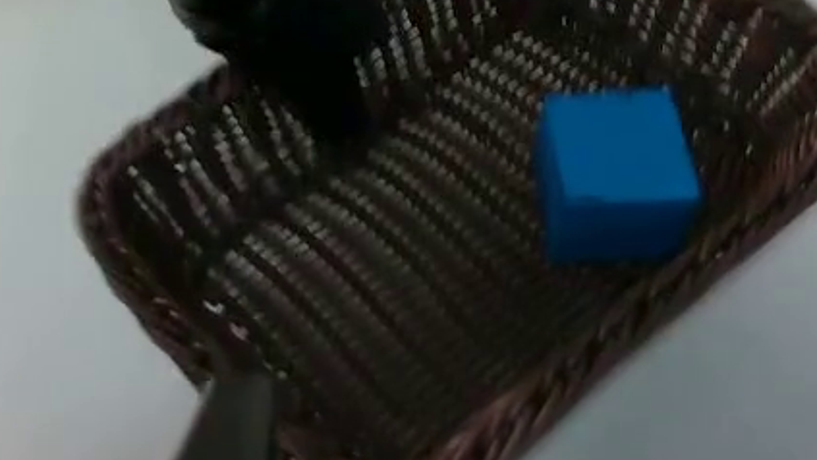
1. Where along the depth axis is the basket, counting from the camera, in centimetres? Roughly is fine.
I'd say 48 centimetres.
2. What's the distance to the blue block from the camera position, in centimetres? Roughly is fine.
I'd estimate 49 centimetres.
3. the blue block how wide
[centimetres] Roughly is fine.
I'd say 6 centimetres.
